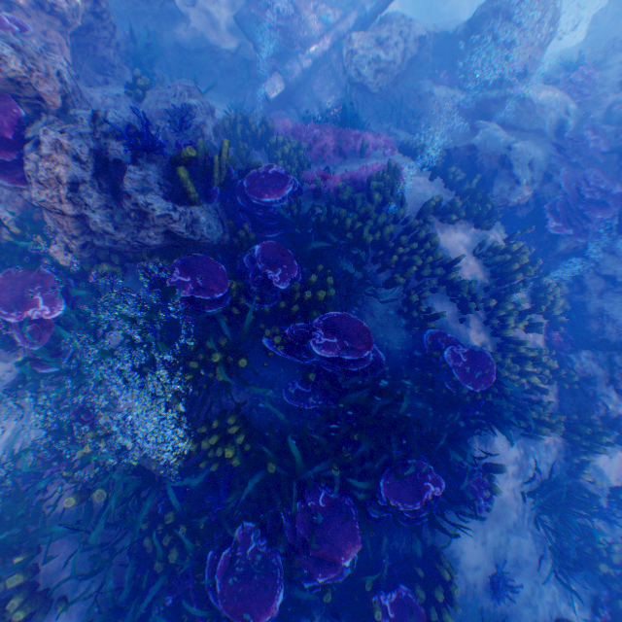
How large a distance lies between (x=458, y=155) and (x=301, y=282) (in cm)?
695

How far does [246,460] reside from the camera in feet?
16.7

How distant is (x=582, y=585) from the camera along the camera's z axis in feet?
21.2

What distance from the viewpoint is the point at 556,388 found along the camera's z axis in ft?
26.3

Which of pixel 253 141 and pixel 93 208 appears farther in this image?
pixel 253 141

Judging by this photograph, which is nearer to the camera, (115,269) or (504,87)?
(115,269)

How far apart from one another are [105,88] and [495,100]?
11.3 metres

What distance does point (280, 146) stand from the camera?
8.46 metres

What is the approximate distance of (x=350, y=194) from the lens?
7379mm

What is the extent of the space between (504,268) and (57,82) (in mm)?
9321

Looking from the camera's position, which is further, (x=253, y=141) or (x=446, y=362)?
(x=253, y=141)

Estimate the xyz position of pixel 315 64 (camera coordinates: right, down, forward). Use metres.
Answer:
(0.16, -8.93, 11.27)

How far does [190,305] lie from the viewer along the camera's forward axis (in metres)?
4.88

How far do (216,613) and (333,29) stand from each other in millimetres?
15983

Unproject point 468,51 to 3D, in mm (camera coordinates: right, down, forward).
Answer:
(5729, -9430, 11281)

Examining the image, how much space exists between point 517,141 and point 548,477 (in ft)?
28.8

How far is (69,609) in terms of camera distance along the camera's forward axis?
4.49m

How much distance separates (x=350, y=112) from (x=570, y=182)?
740 centimetres

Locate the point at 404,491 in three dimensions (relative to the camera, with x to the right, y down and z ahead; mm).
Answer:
(1429, 2747, 4738)

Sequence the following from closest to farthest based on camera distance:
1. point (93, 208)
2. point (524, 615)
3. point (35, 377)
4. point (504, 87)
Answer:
point (93, 208), point (35, 377), point (524, 615), point (504, 87)

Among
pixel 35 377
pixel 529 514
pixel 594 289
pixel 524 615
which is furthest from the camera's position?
pixel 594 289

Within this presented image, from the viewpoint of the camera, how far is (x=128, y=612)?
4414mm

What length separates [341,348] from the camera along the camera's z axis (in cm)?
484
